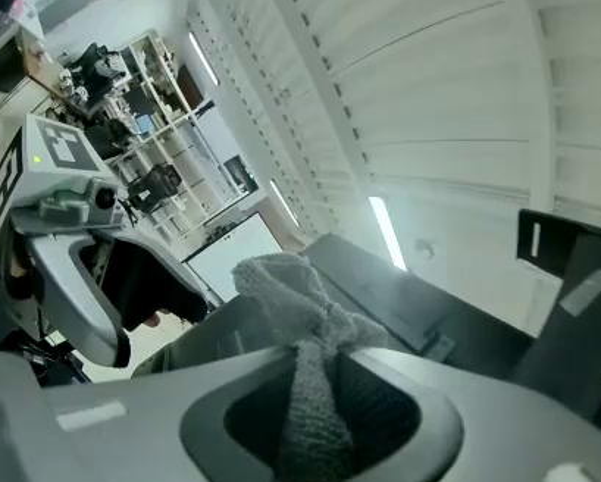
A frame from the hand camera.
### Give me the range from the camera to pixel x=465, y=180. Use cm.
131.0 cm, roughly.

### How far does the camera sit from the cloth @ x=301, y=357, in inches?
About 3.7 in.

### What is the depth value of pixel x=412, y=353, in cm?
26.4 cm.

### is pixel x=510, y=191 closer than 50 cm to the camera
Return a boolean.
false

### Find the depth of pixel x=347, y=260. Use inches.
20.5 in.

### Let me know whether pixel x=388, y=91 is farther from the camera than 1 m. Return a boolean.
true

